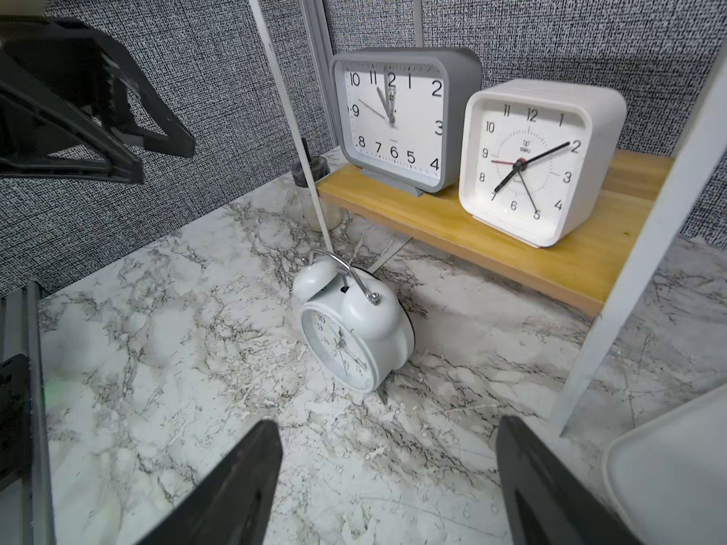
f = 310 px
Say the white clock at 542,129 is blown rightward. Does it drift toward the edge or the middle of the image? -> The edge
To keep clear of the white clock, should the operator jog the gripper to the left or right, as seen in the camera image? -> Left
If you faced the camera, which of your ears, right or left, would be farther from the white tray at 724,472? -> Right
